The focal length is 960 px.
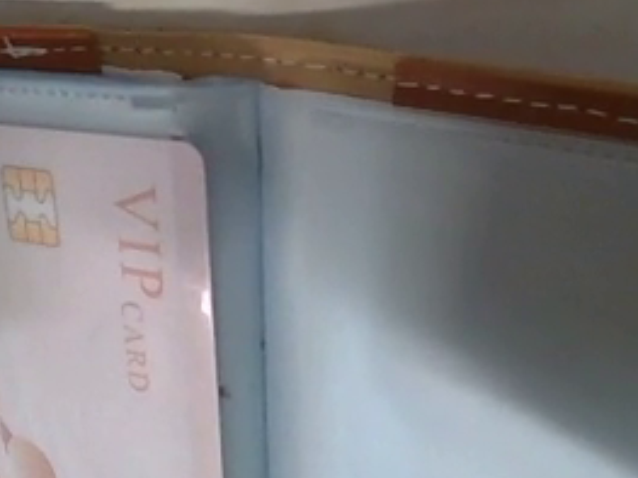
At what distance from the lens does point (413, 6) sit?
0.379 feet

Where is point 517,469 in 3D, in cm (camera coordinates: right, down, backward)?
(2.6, 3.1, -13.1)

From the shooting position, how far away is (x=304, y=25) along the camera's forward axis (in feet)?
0.395

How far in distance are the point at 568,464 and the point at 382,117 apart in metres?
0.052

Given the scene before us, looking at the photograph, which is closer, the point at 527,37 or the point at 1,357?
the point at 527,37

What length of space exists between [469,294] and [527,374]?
13 mm

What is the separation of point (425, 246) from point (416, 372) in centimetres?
1.8

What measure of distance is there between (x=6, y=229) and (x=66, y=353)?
20 mm

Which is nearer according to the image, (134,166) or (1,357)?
(134,166)

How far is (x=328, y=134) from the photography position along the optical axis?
121 millimetres

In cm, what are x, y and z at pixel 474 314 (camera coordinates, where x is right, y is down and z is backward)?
(2.0, 1.0, -12.5)

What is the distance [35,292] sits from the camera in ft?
0.433

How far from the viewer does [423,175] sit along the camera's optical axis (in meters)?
0.120

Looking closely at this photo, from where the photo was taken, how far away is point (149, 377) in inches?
5.09

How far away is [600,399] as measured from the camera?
0.406 ft

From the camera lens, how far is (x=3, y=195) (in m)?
0.128

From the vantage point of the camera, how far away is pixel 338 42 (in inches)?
4.73

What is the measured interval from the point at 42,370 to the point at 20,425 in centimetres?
1.2

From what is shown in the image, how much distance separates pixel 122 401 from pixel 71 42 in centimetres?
5.1

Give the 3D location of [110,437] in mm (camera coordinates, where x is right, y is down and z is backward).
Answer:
(-30, 29, -136)

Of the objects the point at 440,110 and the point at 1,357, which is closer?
the point at 440,110
